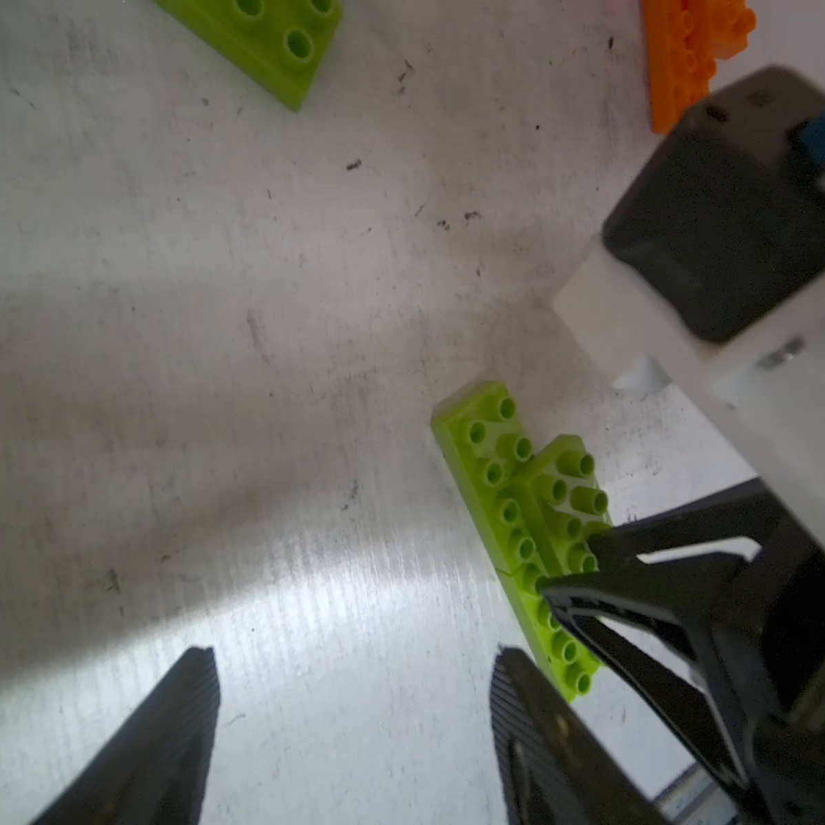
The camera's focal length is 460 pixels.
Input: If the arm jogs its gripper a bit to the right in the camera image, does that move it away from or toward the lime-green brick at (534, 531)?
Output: toward
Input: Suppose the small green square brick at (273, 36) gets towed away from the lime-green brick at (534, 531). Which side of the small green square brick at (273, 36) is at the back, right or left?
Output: right
